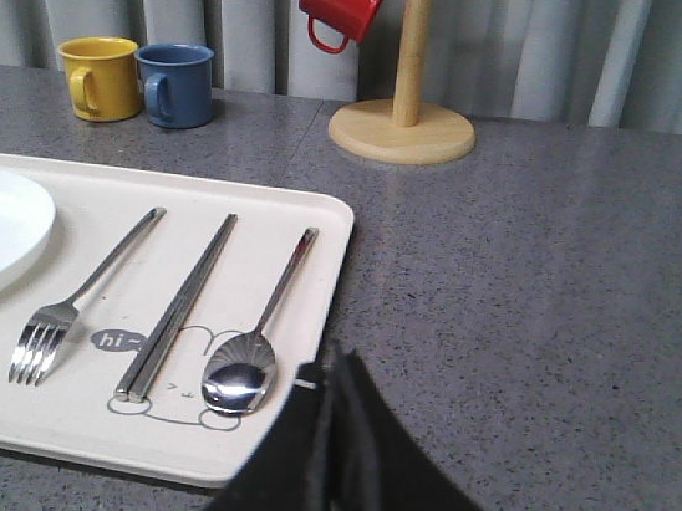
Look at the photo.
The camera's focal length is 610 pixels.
| the spot at pixel (600, 226) camera distance | 49 cm. |
| the spot at pixel (103, 15) z distance from camera | 70 cm. |
| Euclidean the spot at pixel (196, 459)–the spot at pixel (330, 148) | 37 cm. |
| depth margin the spot at pixel (66, 128) over the spot at pixel (196, 459) | 31 cm. |
| viewer distance to the spot at pixel (330, 148) | 59 cm. |
